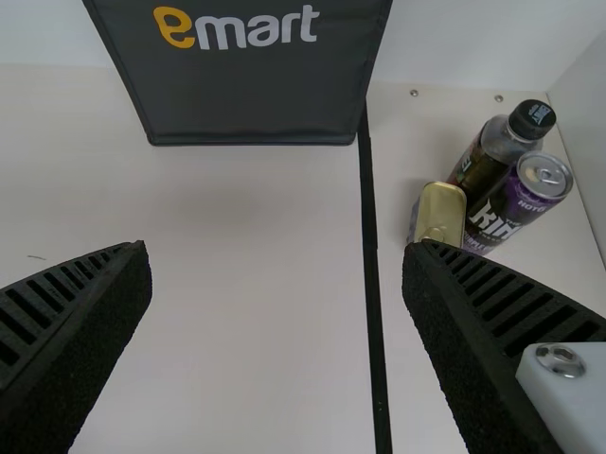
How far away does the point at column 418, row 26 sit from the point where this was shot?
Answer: 51.3 cm
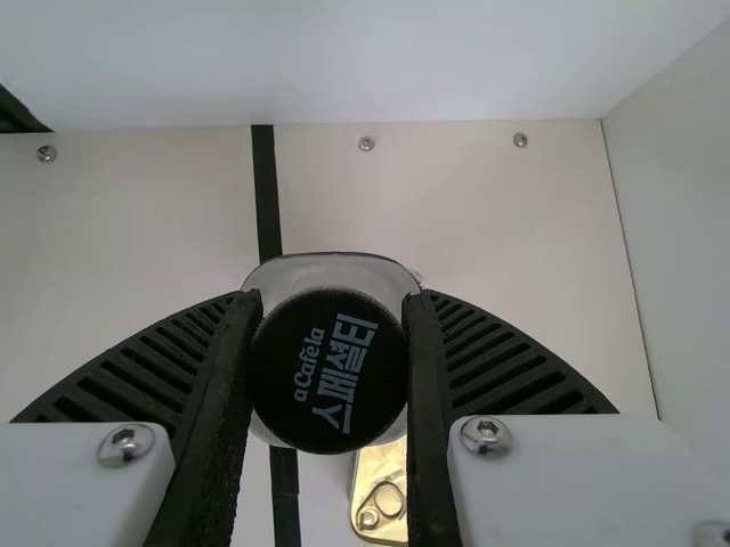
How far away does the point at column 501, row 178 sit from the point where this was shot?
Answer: 39.7 cm
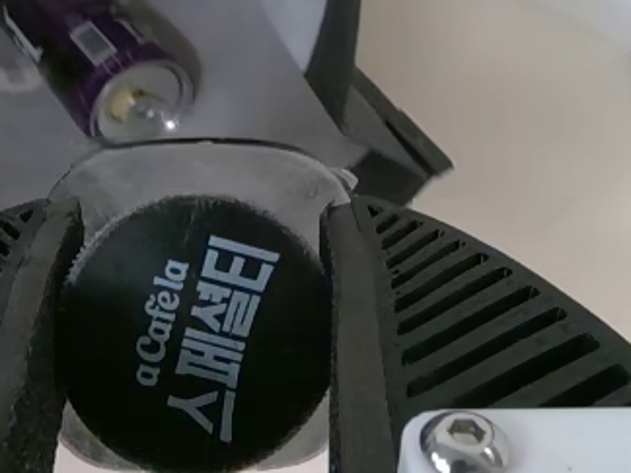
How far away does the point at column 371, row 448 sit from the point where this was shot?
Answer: 7.2 cm
